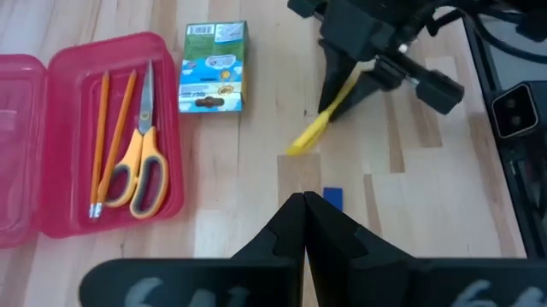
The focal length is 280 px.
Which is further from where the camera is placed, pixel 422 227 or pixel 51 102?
pixel 51 102

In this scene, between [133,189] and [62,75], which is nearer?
[133,189]

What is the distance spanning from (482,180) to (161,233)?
13.16 inches

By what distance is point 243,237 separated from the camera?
282mm

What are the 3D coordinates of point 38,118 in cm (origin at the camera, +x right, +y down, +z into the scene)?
(-26.8, -4.3, 30.8)

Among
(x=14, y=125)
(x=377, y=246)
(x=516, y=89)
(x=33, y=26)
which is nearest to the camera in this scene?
(x=377, y=246)

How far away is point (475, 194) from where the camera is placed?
0.274m

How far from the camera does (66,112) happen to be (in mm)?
325

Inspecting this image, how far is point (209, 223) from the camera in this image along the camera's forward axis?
289 mm

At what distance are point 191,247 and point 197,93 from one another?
0.539ft

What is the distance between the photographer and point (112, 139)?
32.1 cm

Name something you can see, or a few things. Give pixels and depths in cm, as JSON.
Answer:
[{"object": "yellow-handled scissors", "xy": [140, 162], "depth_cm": 30.7}]

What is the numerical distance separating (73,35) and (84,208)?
248 millimetres

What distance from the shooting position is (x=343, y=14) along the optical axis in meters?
0.215

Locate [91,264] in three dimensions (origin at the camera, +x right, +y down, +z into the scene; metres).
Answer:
(-0.193, 0.113, 0.286)

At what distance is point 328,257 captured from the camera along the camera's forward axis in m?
0.071

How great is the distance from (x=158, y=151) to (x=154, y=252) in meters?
0.109

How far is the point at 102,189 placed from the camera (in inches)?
11.60
